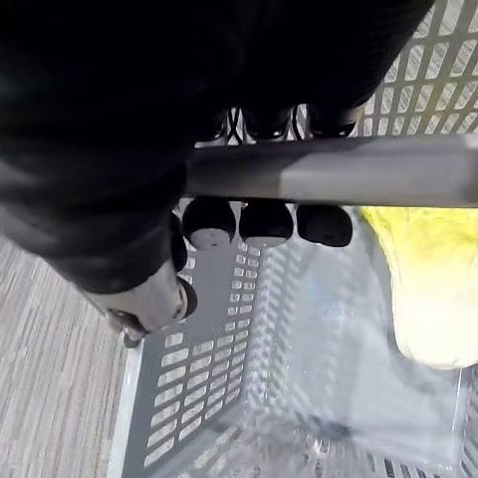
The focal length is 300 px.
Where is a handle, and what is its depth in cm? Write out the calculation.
Position in the image: (371, 169)
Endpoints: (357, 204), (359, 138)
Span in pixels = sqrt((359 - 357)^2 + (204 - 138)^2) = 66 px
True span ≈ 1.7 cm
Distance from the camera = focal length * true span / span in pixels = 300 * 1.7 / 66 = 7.7 cm
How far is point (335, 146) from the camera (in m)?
0.079
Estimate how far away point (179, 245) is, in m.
0.109
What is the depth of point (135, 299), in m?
0.083
